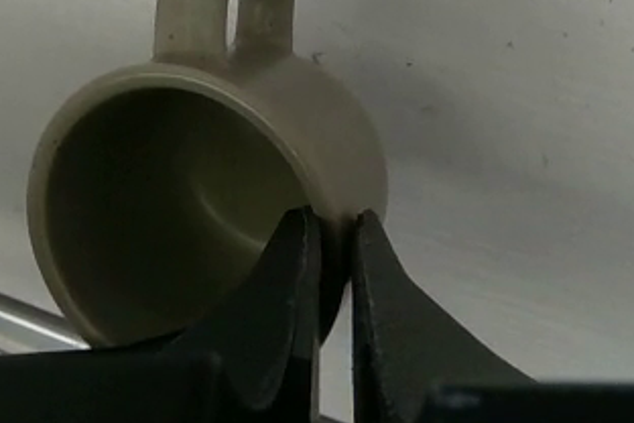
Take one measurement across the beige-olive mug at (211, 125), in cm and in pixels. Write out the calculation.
Actual size ≈ 6.2 cm
Edges: (28, 229), (317, 67)
Size in the image = sqrt((317 - 28)^2 + (229 - 67)^2) = 331 px
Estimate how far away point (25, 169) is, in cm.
25.0
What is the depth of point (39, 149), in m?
0.144
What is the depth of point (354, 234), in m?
0.138
